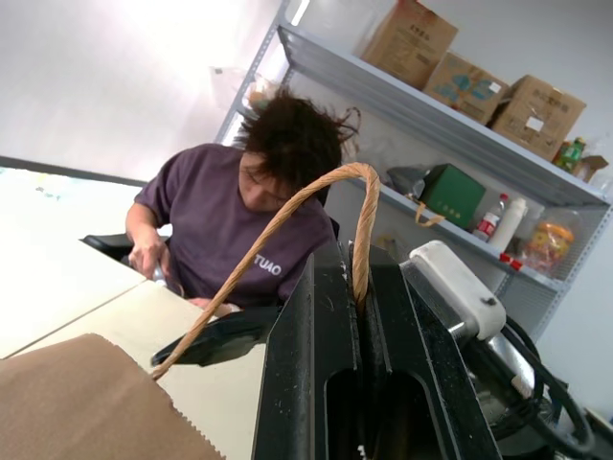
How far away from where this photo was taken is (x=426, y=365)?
6.0 centimetres

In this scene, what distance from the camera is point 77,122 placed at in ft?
3.425

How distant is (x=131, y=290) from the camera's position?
1.888ft

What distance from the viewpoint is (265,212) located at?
878mm

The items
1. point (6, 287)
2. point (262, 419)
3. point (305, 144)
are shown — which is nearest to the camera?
point (262, 419)

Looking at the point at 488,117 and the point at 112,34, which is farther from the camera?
the point at 488,117

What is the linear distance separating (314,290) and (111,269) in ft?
2.057

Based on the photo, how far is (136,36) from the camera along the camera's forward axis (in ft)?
3.621

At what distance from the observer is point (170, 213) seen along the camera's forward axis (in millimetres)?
943

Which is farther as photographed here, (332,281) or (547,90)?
(547,90)

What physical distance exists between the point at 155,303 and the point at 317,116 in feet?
1.557

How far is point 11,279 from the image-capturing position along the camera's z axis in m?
0.441

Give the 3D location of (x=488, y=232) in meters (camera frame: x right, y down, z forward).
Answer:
(0.717, 0.008, 1.491)

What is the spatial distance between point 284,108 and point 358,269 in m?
0.736

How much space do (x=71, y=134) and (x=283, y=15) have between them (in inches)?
35.97

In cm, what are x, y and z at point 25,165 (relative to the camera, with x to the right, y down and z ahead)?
(-70.5, -16.3, 93.2)

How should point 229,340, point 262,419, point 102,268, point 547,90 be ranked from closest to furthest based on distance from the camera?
point 262,419
point 229,340
point 102,268
point 547,90

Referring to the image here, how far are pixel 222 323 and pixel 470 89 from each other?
1532 mm

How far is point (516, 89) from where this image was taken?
1.452 m

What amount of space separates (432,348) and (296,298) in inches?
1.05

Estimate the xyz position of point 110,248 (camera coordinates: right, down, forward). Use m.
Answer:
(-0.489, 0.046, 0.934)

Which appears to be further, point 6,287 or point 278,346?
point 6,287

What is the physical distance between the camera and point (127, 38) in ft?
3.538
